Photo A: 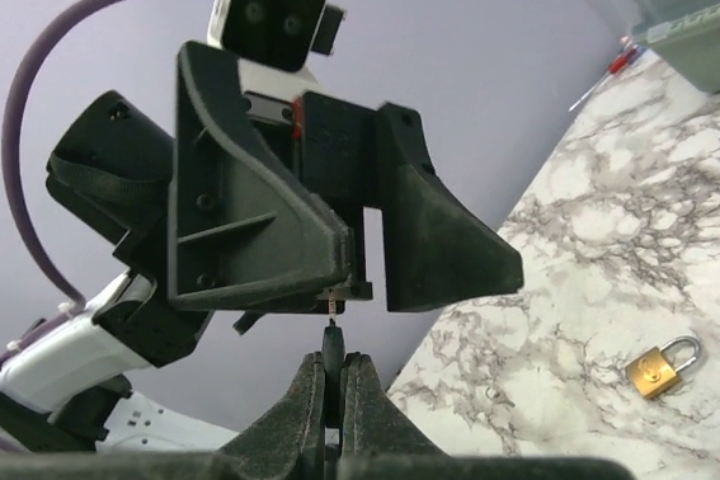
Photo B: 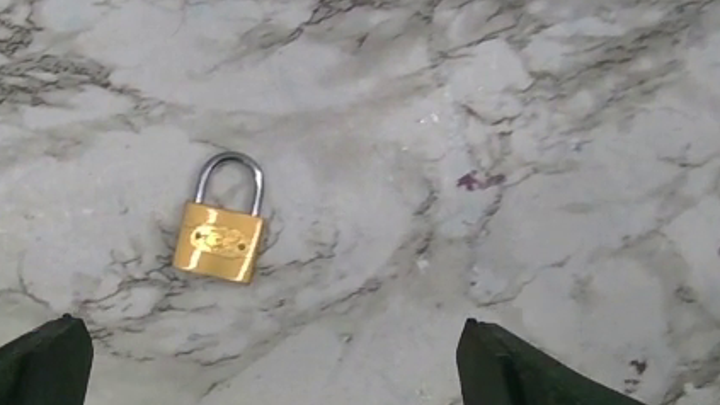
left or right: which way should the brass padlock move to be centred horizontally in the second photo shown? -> right
